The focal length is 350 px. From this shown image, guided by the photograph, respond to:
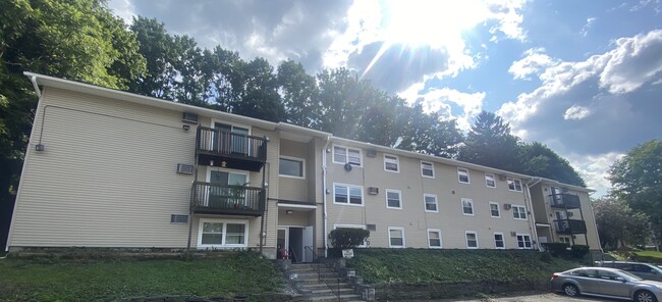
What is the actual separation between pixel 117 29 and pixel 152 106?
934 centimetres

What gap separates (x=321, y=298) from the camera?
12.1 m

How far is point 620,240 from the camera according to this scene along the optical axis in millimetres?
37906

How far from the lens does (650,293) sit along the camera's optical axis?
13016 millimetres

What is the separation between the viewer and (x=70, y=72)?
16.1 metres

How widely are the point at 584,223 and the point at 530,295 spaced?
57.1ft

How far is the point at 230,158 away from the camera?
14.7 metres

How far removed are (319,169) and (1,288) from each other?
12.6 m

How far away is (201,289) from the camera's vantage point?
10477 mm

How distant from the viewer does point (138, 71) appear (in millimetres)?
22000

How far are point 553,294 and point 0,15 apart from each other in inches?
1039

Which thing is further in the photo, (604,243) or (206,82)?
(604,243)

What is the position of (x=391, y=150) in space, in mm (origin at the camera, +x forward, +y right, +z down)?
(21141, 3713, -31)

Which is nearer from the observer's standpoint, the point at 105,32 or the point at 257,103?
the point at 105,32

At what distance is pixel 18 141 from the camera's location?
15.8 meters

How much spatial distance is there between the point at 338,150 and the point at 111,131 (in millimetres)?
10882

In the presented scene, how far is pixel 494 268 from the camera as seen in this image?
18.1m

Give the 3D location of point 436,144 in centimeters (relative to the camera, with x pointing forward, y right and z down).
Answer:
(3966, 1211, -76)

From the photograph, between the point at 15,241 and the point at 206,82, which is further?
the point at 206,82

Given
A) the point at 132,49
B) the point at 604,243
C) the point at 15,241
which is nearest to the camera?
the point at 15,241

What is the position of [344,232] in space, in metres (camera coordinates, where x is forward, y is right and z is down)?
(15.78, 0.63, 3.70)

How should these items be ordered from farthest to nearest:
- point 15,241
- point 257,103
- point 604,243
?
1. point 604,243
2. point 257,103
3. point 15,241

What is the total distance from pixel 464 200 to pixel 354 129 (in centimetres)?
1415
